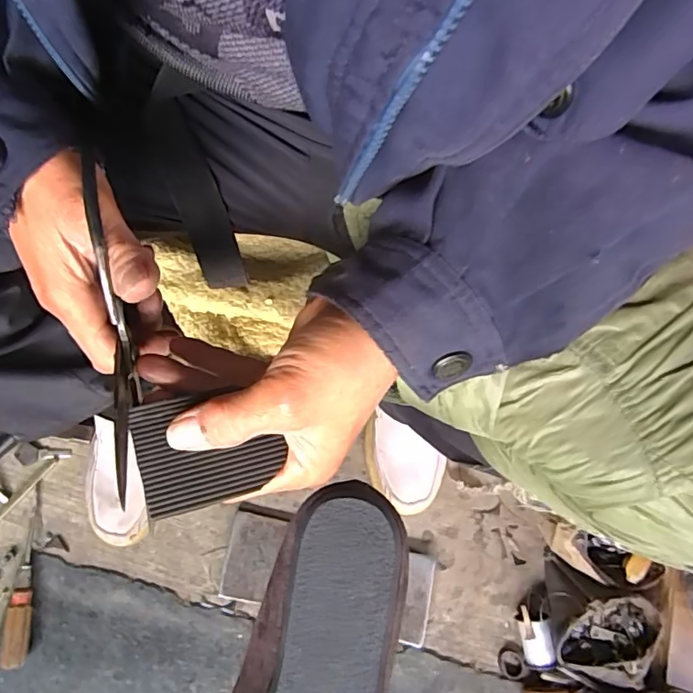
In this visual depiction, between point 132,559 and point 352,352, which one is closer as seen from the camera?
point 352,352

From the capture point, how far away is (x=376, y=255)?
258 millimetres

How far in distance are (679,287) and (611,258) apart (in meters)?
0.068

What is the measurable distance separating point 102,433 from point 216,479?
1.269ft

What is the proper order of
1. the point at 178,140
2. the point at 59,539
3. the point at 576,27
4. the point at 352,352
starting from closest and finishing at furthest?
the point at 576,27 < the point at 352,352 < the point at 178,140 < the point at 59,539

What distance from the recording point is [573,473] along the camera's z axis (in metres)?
0.284

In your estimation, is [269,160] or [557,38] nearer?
[557,38]

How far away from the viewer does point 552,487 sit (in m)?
0.334

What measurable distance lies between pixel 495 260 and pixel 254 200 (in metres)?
0.186

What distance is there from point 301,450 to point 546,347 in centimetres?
12.2

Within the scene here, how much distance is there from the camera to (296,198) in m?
0.354

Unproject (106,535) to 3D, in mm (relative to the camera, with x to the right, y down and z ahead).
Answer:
(-278, 219, 576)

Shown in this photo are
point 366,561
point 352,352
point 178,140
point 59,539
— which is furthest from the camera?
point 59,539

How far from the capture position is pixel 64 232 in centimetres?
24.7

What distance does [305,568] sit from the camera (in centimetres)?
28.0

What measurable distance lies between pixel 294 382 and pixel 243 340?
0.772ft

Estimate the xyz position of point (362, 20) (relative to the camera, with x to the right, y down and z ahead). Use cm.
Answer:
(0.4, -9.5, 15.9)

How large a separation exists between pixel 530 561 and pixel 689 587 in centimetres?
15.2

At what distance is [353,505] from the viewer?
28.6cm

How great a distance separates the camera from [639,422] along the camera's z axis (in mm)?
267

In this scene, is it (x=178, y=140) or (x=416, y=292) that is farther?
(x=178, y=140)

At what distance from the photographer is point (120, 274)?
235 millimetres

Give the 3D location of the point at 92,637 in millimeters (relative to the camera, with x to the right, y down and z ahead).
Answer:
(-290, 333, 564)
